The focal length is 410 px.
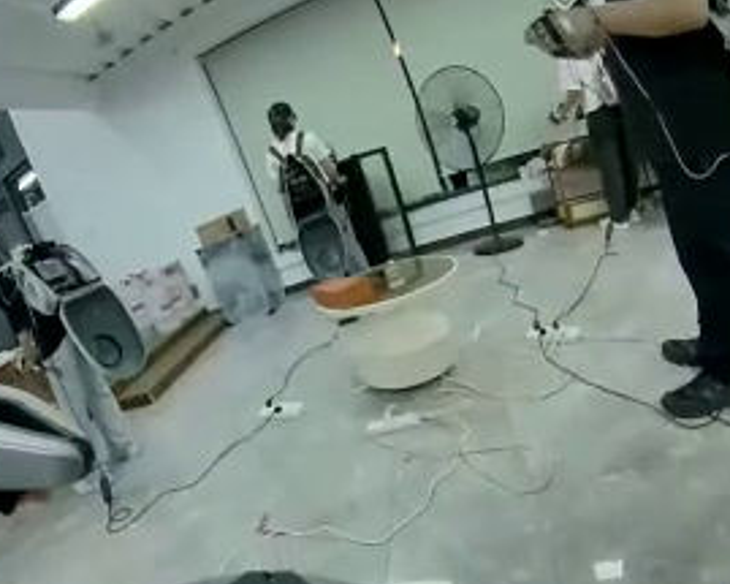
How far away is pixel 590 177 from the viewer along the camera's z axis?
3505 millimetres

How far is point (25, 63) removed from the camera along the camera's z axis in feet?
8.870

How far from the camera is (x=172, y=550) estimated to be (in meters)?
1.124

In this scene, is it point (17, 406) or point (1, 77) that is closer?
point (17, 406)

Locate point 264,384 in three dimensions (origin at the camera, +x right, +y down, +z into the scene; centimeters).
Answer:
(-58.0, 53.6, 230.8)

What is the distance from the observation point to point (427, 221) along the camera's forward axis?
4.096m

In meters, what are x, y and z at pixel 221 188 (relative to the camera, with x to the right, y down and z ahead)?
(-1.477, -1.135, 4.188)

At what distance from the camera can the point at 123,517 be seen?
1359 millimetres

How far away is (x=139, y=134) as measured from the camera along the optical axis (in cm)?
404.3

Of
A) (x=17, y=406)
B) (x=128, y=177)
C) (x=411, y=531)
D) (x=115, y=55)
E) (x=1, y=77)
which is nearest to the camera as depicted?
(x=17, y=406)

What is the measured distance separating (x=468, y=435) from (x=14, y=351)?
2.527m

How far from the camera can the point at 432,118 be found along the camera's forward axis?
3.359 metres

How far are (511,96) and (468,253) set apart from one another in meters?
1.604

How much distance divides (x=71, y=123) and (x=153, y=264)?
2.008m

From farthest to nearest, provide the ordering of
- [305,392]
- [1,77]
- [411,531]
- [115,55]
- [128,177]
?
[128,177], [115,55], [1,77], [305,392], [411,531]

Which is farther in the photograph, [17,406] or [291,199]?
[291,199]

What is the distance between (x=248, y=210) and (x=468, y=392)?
10.968 ft

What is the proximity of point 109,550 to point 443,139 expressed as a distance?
11.652 ft

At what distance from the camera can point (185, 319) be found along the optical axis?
406.6 cm

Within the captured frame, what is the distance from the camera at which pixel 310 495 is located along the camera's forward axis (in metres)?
1.269

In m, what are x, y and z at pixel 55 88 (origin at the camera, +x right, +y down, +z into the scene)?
(-2.880, -2.181, 3.220)

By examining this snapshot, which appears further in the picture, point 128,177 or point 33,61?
point 128,177

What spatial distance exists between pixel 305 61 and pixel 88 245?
11.018 feet
